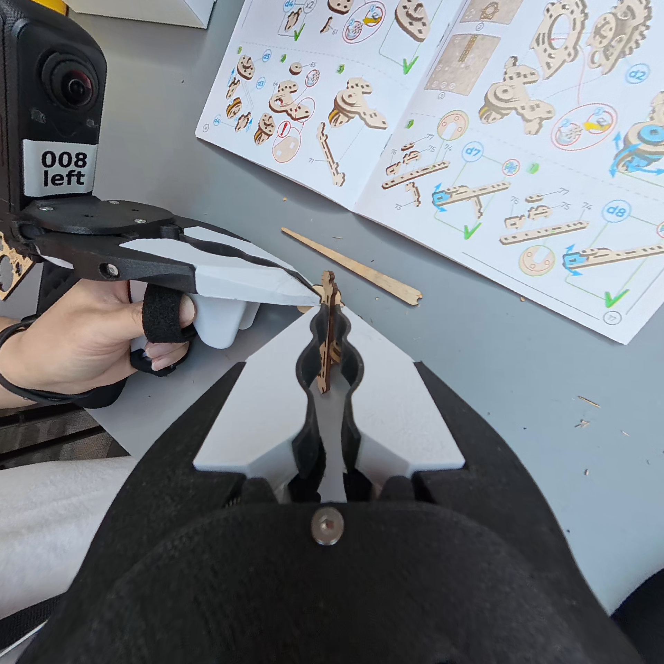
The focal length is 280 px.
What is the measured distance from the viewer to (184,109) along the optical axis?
22.5 centimetres

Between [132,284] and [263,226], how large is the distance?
9.3 centimetres

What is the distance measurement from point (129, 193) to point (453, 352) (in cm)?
30.3

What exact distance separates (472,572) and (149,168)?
1.058ft

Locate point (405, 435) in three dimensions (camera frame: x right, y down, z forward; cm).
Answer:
(1.9, 2.6, 7.1)

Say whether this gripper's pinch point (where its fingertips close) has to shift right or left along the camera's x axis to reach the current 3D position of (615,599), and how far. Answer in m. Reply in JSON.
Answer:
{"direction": "right", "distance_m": 0.134}

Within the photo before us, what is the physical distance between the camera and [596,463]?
0.132m

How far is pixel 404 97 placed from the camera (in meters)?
0.160

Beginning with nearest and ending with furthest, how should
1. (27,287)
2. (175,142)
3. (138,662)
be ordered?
(138,662)
(175,142)
(27,287)

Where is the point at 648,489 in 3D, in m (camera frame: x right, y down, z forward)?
(0.142, 0.071, 0.125)

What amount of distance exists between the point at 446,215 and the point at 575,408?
0.115 metres

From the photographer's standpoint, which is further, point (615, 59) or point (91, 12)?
point (91, 12)

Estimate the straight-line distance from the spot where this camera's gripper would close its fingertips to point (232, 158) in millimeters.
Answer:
149

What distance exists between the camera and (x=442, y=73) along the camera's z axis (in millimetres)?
149

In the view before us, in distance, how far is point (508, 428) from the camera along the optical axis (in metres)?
0.146

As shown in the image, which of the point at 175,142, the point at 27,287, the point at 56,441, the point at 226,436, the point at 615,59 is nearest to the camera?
the point at 226,436

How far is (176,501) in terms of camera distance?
0.189 ft

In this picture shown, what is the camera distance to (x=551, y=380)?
0.138m

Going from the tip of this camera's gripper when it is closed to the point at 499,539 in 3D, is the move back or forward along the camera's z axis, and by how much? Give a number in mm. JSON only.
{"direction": "back", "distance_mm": 105}

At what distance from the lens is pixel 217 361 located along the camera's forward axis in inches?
8.62

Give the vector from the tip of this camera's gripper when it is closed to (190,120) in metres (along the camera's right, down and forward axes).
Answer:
(-0.111, -0.156, 0.070)

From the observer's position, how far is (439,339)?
158 millimetres

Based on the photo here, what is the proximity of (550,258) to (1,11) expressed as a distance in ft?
0.823

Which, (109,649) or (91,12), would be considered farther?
(91,12)

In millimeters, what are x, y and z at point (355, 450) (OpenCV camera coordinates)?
(6, 30, 72)

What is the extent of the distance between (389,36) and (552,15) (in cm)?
7.6
